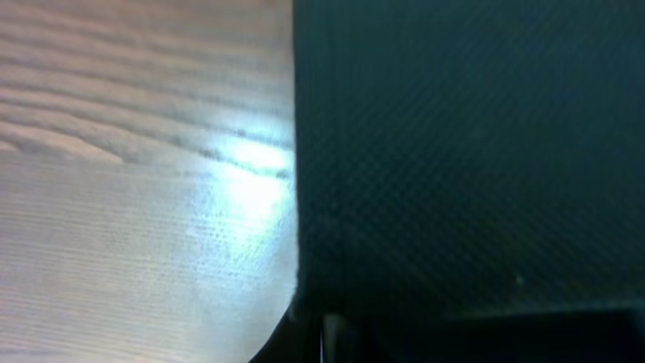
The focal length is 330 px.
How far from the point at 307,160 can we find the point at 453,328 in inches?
4.93

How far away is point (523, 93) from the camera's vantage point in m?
0.153

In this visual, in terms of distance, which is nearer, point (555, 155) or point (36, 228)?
point (555, 155)

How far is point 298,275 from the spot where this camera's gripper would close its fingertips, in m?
0.120

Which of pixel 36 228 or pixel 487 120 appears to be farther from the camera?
pixel 36 228

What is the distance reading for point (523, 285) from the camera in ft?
0.605

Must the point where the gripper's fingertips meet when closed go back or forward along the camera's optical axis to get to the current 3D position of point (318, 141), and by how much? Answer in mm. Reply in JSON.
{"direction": "forward", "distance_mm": 75}

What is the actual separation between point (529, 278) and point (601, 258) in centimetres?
4.2

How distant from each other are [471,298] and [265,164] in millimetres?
139

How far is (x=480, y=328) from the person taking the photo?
18.3cm

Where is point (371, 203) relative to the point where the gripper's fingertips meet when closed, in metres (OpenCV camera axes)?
(0.025, -0.023, 0.077)

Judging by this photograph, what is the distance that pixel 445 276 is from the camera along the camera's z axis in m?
0.187

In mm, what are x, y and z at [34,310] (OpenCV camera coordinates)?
(-217, 95, 242)

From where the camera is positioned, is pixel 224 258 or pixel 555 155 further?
pixel 224 258

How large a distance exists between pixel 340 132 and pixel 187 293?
15.7 centimetres

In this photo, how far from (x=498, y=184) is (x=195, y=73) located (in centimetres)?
16.2

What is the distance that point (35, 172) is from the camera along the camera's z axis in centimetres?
18.8

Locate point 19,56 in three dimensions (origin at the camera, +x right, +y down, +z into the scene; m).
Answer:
(-0.150, -0.062, 0.159)

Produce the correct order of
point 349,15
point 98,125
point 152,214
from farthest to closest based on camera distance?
1. point 152,214
2. point 98,125
3. point 349,15

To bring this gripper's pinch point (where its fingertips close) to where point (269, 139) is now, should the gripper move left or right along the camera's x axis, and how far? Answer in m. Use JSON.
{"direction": "left", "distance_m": 0.028}

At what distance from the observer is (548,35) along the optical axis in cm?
14.5

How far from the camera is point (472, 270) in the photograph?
18.6 cm

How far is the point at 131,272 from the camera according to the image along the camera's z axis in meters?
0.220

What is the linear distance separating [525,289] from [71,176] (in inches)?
10.63

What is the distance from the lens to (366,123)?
0.163 m

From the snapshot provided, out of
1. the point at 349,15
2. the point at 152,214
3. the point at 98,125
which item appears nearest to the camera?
the point at 349,15

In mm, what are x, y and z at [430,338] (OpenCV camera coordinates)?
(60, 88, 184)
